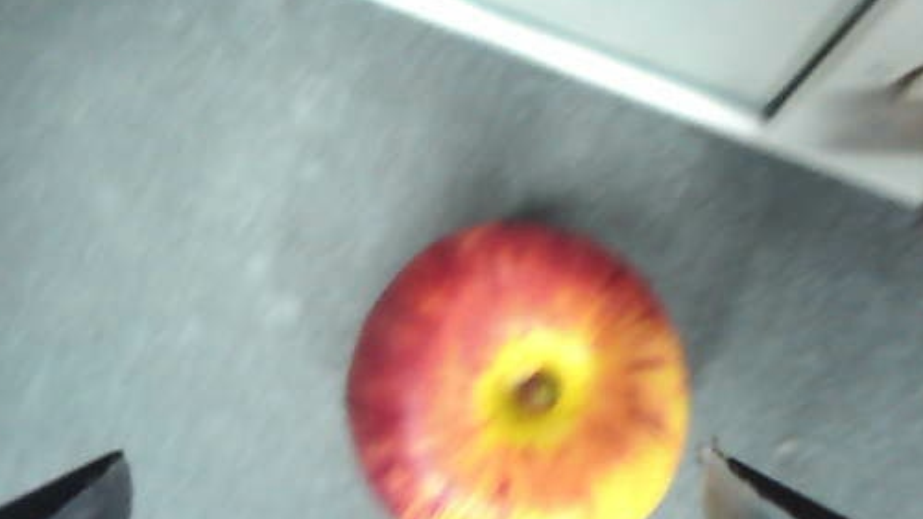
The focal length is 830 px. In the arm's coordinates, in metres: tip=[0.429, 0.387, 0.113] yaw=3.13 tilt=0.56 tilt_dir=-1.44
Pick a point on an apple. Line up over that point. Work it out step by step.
Apple: at (519, 399)
Spot straight below the gripper: (437, 473)
Offset right in the picture ≈ 0.016 m
Offset up in the picture ≈ 0.014 m
Picture right, in the arm's axes = (cos(yaw), sin(yaw)) = (cos(3.13), sin(3.13)) = (-1.000, 0.012)
Picture up, in the arm's axes = (-sin(yaw), cos(yaw)) = (-0.012, -1.000)
Move = offset right × picture right + offset up × picture up = 0.016 × (-1.000, 0.012) + 0.014 × (-0.012, -1.000) = (-0.016, -0.014) m
New position = tip + move = (0.429, 0.387) + (-0.016, -0.014) = (0.413, 0.373) m
Distance to move = √((-0.016)² + (-0.014)²) = 0.021 m
Lined up before moving (within 0.02 m)? 0.021 ≥ 0.02, so no
